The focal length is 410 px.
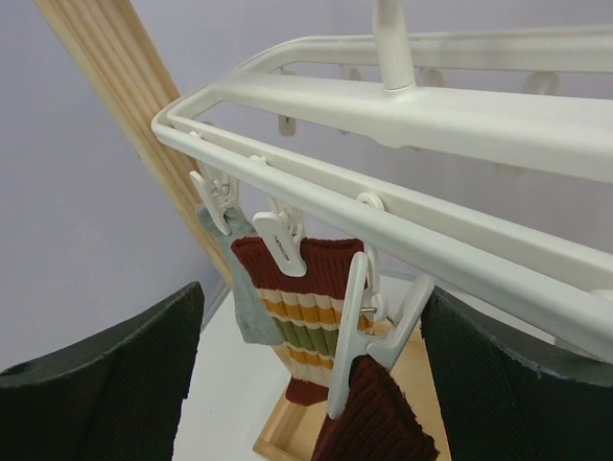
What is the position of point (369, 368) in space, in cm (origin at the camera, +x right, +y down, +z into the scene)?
(2.4, 5.3, 15.5)

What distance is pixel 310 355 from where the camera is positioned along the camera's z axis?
0.275 m

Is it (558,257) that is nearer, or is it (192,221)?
(558,257)

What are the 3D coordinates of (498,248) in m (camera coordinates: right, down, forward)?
(0.055, 0.005, 0.116)

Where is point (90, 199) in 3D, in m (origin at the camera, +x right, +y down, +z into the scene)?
(-0.312, -0.045, 0.591)

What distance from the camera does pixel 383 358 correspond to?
0.154 meters

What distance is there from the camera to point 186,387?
129 millimetres

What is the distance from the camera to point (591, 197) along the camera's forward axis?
1.462ft

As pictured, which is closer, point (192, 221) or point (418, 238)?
point (418, 238)

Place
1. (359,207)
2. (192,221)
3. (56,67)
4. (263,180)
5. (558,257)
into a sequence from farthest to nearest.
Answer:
(56,67) > (192,221) > (263,180) > (359,207) > (558,257)

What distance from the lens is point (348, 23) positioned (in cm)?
43.6

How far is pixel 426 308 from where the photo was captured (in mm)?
136

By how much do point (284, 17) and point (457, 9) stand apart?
190mm

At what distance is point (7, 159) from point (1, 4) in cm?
17.4

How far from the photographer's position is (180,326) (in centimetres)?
12.2

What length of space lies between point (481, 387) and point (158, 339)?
8.0 cm

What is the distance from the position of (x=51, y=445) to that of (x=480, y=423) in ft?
0.282

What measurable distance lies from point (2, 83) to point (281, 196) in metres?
0.499

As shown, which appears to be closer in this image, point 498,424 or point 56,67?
point 498,424

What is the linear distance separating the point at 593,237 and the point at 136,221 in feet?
2.121

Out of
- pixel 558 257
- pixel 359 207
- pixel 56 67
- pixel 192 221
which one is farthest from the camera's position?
pixel 56 67

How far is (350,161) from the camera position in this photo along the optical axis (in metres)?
0.575

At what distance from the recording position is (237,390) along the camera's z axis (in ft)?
2.059
